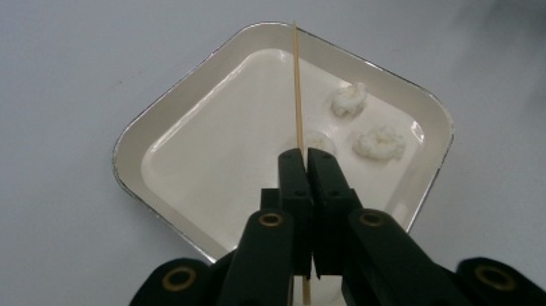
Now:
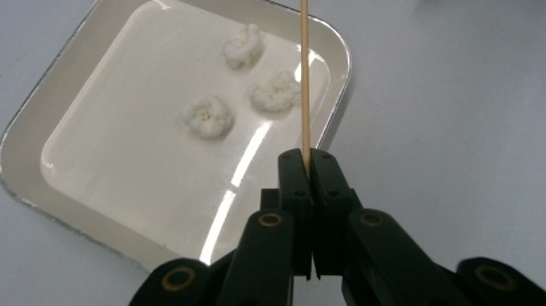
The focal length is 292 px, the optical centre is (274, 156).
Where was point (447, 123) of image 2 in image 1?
[537, 202]
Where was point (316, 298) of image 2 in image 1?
out of view
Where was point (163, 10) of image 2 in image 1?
[277, 58]
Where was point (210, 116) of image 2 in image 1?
hidden
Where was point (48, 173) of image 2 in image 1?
[147, 175]
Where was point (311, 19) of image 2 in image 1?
[415, 88]
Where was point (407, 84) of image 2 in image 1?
[495, 160]
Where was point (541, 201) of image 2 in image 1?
out of view
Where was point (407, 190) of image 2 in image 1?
[503, 259]
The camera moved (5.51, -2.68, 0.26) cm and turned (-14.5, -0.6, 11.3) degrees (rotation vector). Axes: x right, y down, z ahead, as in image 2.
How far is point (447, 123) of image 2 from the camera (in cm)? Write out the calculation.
In image 1: (537, 202)
Lens distortion: small
With the camera's turn undone = (537, 202) rotated by (14.5, 0.6, -11.3) degrees = (543, 74)
Disparity in x = 543 - 447 = 96 px
Pixels from centre = 543 - 274 = 269 px
Depth = (focal length · move right - pixels from centre · move ahead) / disparity = (292 · 5.51 - 269 · 0.26) / 96 = (1608.92 - 69.94) / 96 = 1538.98 / 96 = 16.0 cm
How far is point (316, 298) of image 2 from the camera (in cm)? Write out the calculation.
In image 1: out of view, so can't triangulate
Estimated depth ≈ 14.0 cm
